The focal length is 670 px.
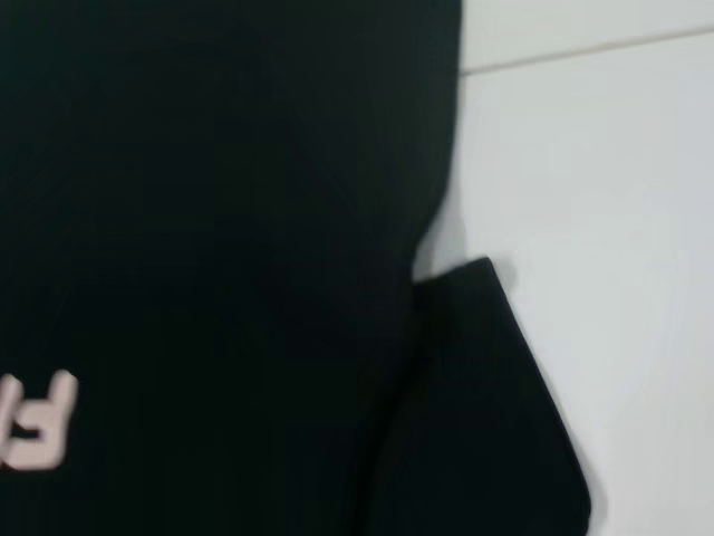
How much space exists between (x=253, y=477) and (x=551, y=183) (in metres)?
0.178

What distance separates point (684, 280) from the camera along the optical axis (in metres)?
0.256

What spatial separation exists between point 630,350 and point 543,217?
67 millimetres

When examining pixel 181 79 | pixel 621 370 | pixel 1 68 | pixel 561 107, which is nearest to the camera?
pixel 621 370

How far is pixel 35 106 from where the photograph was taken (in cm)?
45.8

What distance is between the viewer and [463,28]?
0.350m

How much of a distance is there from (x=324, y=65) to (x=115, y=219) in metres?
0.145

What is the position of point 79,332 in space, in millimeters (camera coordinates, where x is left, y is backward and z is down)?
(148, -356, 33)

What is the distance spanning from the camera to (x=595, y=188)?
0.285 m

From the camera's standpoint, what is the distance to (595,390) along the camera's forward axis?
9.82 inches

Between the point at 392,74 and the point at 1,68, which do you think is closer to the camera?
the point at 392,74

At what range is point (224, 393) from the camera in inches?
12.06

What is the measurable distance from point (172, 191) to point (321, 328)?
5.27 inches

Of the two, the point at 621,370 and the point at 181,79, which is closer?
the point at 621,370

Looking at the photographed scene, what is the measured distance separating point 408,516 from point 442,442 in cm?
3.0

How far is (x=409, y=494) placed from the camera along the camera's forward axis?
10.14 inches

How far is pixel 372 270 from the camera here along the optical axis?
0.307 m

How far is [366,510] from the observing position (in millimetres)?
261

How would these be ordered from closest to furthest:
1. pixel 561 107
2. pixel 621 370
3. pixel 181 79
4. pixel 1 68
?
pixel 621 370, pixel 561 107, pixel 181 79, pixel 1 68

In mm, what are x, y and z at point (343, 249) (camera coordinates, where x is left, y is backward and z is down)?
(10, -318, -9)

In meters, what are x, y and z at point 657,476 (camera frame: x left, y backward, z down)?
(-0.100, -0.232, 0.070)

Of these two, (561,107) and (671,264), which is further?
(561,107)

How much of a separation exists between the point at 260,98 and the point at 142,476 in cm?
20.8
